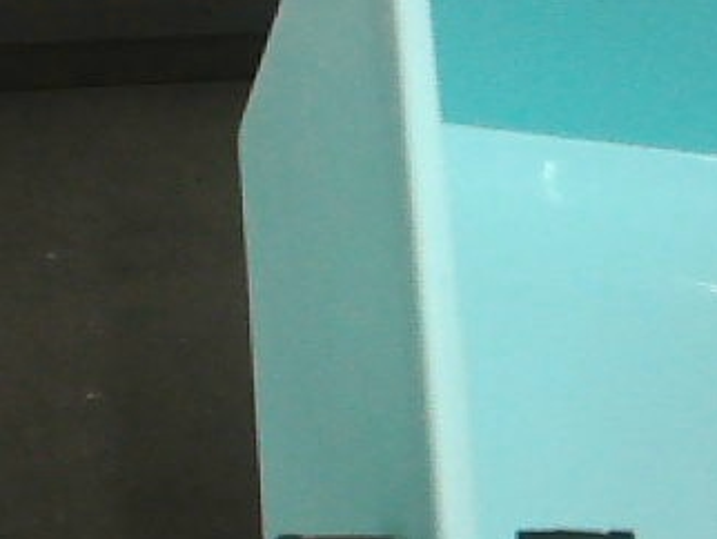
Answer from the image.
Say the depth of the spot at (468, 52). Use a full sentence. The spot at (468, 52) is at a depth of 22.6 centimeters.
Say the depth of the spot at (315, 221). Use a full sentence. The spot at (315, 221) is at a depth of 16.8 centimeters.
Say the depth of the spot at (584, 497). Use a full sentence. The spot at (584, 497) is at a depth of 21.3 centimeters.
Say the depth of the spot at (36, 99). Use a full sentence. The spot at (36, 99) is at a depth of 77.4 centimeters.
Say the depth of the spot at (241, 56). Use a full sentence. The spot at (241, 56) is at a depth of 78.3 centimeters.
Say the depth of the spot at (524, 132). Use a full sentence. The spot at (524, 132) is at a depth of 24.5 centimeters.
